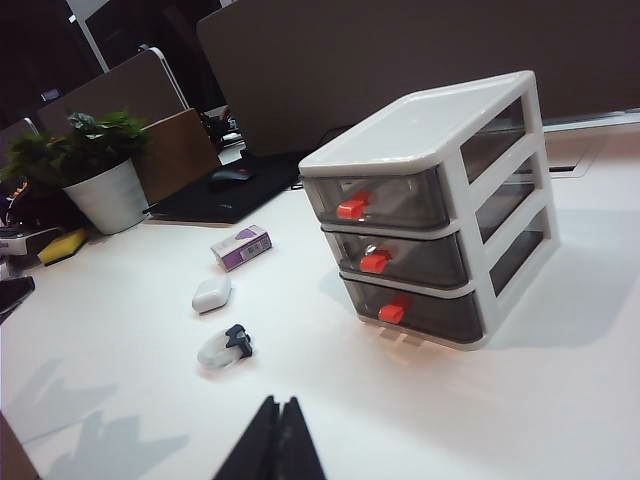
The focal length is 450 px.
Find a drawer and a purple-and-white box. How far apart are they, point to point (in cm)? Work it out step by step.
Drawer: pixel (452, 319), depth ≈ 33.6 cm
Purple-and-white box: pixel (252, 240), depth ≈ 63.7 cm
Offset in the image plane ≈ 20.5 cm
Depth offset = 63.7 - 33.6 = 30.1 cm
Distance = sqrt(offset in the image plane^2 + depth offset^2) = sqrt(20.5^2 + 30.1^2) = 36.4 cm
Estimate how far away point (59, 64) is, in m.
3.644
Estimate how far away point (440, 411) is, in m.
0.307
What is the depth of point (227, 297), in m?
0.553
